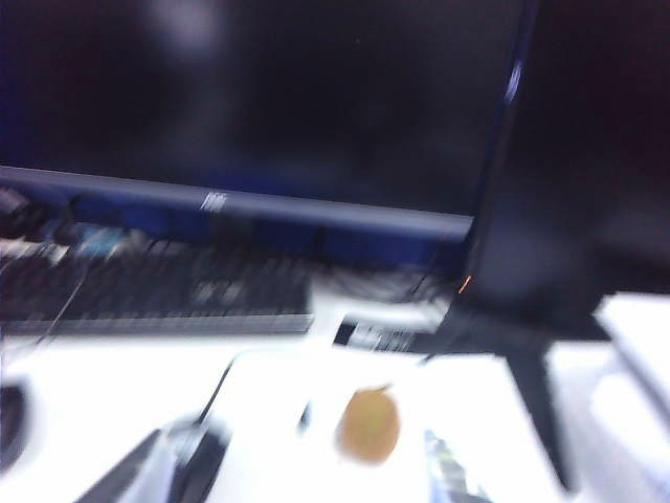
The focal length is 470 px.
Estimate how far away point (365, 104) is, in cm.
48.8
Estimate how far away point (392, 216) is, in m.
0.543
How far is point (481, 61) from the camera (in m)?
0.458
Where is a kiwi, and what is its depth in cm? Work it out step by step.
Pixel: (369, 424)
Opposite edges: (343, 412), (398, 434)
Span in the image = sqrt((398 - 343)**2 + (434 - 412)**2) = 59 px
Actual span ~ 5.0 cm
Depth = focal length * actual span / span in the image = 470 * 5.0 / 59 = 39.8 cm
